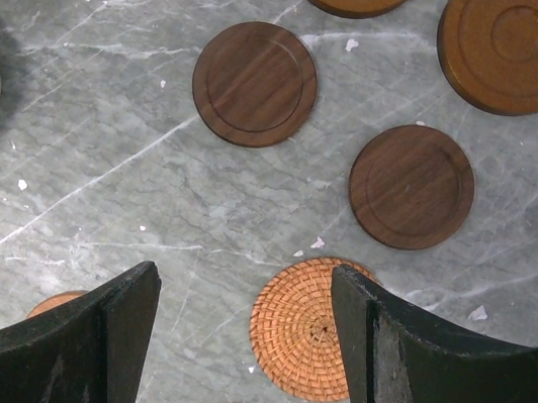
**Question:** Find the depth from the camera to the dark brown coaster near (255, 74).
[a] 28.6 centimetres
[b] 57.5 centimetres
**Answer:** a

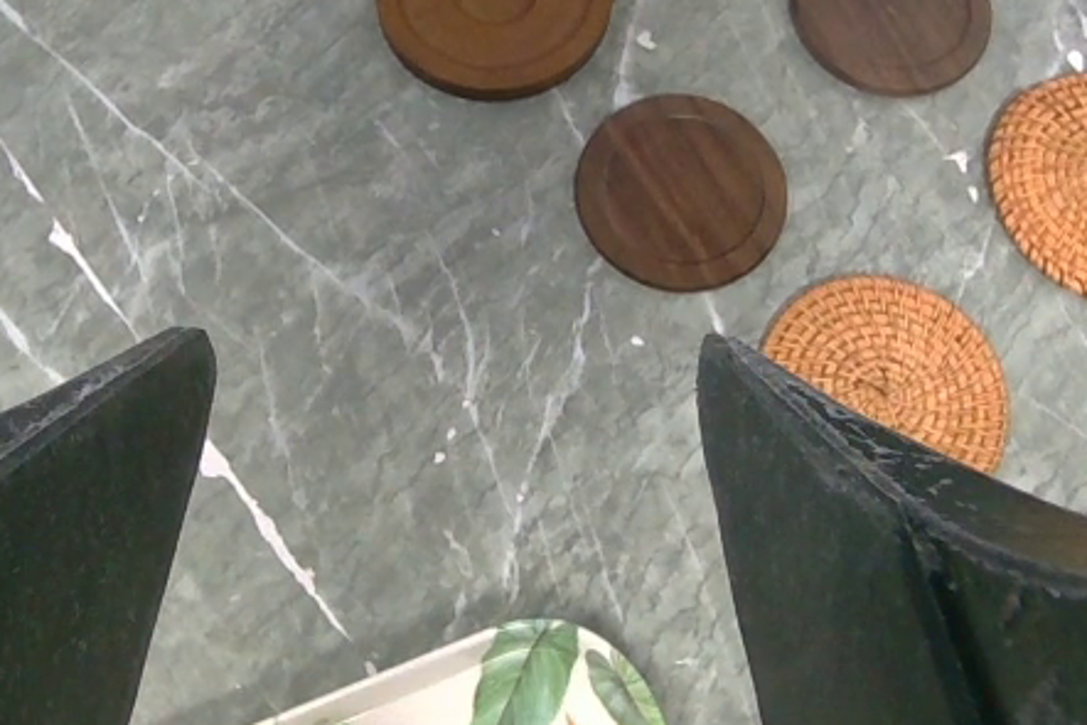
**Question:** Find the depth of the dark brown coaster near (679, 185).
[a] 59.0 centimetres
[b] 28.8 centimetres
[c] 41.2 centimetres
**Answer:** c

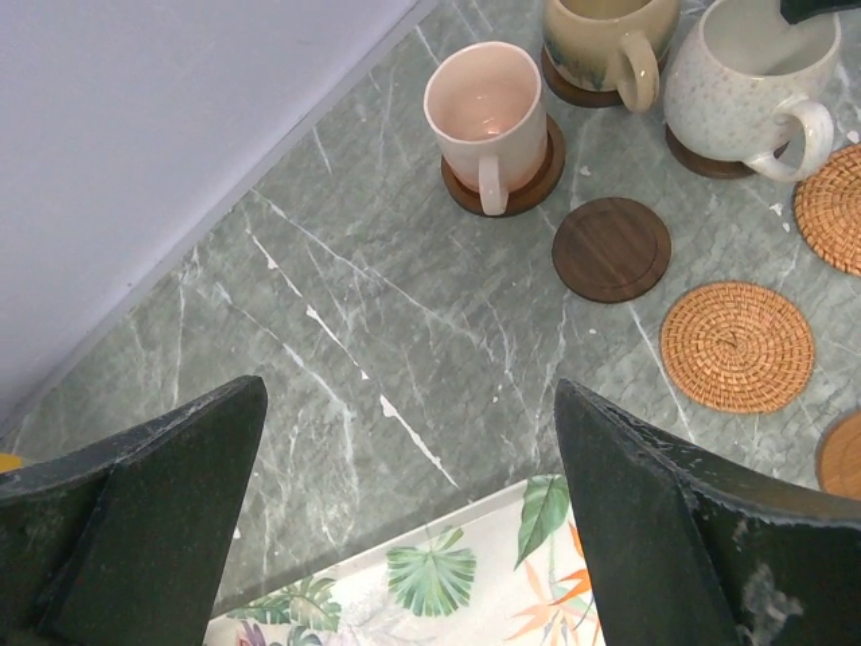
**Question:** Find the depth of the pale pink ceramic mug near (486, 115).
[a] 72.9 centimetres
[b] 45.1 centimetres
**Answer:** b

